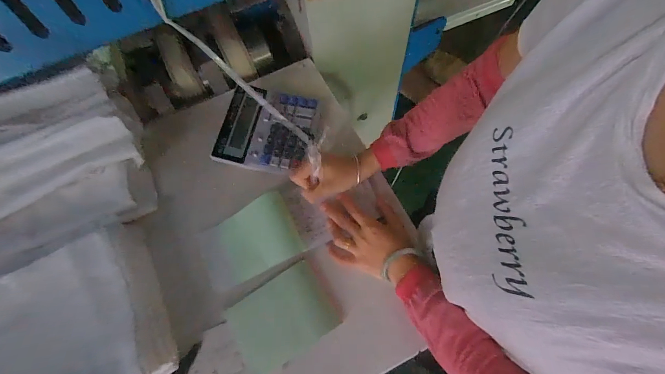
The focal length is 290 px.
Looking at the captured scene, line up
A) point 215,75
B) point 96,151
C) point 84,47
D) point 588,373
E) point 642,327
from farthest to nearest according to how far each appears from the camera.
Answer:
point 215,75
point 96,151
point 84,47
point 588,373
point 642,327

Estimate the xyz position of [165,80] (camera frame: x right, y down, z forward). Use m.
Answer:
(-0.325, -0.206, 0.562)

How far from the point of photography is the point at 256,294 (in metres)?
0.434

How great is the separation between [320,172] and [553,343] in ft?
1.017

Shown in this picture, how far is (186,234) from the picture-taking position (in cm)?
46.1

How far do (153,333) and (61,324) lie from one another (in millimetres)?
123

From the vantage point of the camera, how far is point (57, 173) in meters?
0.476

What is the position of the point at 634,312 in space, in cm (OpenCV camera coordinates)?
(15.4, 6.4, 14.8)

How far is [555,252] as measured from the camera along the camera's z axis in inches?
7.43

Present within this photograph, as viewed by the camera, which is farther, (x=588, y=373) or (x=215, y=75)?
(x=215, y=75)

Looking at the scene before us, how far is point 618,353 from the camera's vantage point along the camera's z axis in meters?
0.154

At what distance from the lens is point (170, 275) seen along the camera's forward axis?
1.408 ft

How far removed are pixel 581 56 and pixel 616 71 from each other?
0.108 ft

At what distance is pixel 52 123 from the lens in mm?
464

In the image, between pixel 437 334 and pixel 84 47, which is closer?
pixel 437 334

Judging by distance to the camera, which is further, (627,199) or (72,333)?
(72,333)

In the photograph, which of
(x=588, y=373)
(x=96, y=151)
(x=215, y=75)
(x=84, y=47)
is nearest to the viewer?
(x=588, y=373)

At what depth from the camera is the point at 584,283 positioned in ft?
0.554

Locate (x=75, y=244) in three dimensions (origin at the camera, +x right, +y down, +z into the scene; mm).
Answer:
(-371, 83, 418)

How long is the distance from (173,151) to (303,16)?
1.129 feet

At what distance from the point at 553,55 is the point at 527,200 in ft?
0.388

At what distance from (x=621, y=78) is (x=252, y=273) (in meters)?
0.447

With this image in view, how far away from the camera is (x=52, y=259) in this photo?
1.360 ft
